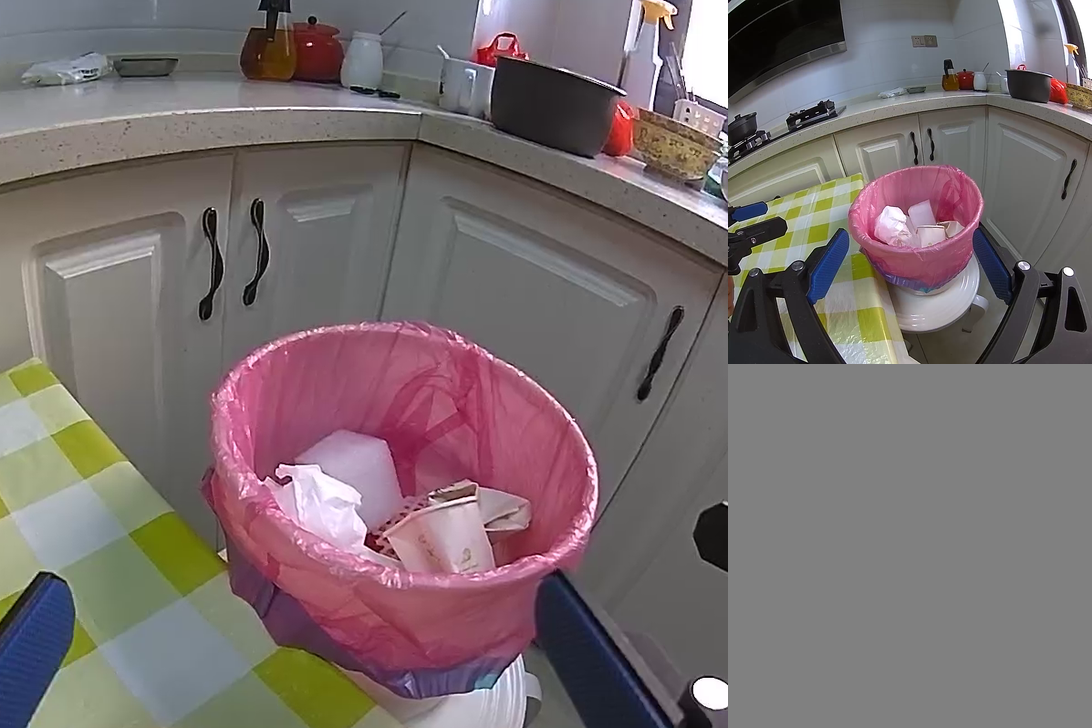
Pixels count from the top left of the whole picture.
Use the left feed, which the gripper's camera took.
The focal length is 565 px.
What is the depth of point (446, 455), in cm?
45.6
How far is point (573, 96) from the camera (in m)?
0.538
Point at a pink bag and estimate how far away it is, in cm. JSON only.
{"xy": [400, 615], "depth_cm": 24.7}
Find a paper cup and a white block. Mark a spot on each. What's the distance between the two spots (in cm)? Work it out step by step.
Paper cup: at (446, 547), depth ≈ 33.3 cm
White block: at (354, 460), depth ≈ 40.2 cm
Gap across the image ≈ 7.1 cm
Depth gap = 40.2 - 33.3 = 6.9 cm
Straight-line distance = sqrt(gap across the image^2 + depth gap^2) = sqrt(7.1^2 + 6.9^2) = 9.9 cm
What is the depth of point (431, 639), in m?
0.268
